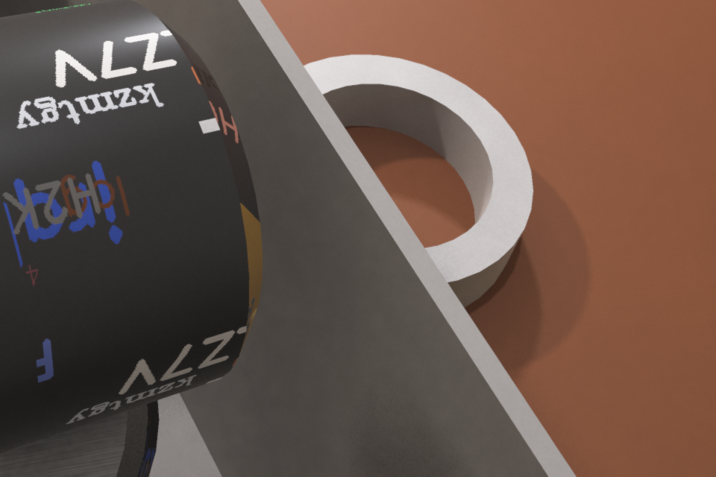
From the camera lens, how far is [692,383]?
430 millimetres

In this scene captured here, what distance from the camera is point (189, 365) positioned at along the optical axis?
8.64 inches

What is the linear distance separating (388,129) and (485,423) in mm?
269

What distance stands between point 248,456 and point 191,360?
12.9 cm

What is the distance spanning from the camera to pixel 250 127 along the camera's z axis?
26.8 cm

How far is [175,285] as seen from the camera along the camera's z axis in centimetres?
20.5

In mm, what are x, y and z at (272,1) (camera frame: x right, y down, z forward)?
(-35, -98, 502)

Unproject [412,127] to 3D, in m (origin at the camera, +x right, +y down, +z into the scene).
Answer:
(0.021, -0.043, 0.468)

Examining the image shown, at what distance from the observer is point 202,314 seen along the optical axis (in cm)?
21.1

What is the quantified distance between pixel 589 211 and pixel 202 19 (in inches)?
9.23

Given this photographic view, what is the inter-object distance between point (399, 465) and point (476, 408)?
42mm

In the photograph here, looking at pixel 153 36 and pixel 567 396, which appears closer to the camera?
pixel 153 36

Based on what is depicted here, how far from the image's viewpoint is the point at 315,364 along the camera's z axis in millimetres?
276

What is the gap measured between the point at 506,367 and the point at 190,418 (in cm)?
11.1

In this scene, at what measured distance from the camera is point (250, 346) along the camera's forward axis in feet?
1.023

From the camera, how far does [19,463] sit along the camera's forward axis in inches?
10.30

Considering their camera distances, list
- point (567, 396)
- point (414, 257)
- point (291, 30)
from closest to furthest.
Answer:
point (414, 257), point (567, 396), point (291, 30)

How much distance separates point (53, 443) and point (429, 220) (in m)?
0.215

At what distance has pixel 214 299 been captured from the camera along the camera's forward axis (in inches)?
8.32

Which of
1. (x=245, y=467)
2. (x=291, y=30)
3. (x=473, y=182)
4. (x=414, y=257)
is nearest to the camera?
(x=414, y=257)

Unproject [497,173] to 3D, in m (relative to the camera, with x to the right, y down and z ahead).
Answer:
(0.050, -0.024, 0.438)

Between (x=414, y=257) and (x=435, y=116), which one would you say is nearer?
(x=414, y=257)
